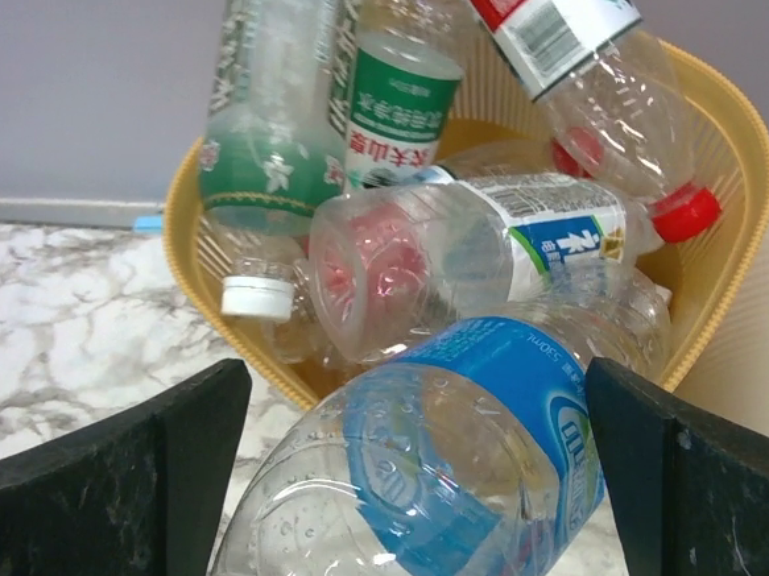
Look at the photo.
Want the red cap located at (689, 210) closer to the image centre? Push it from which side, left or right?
Right

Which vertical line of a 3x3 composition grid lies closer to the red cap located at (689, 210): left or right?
Right

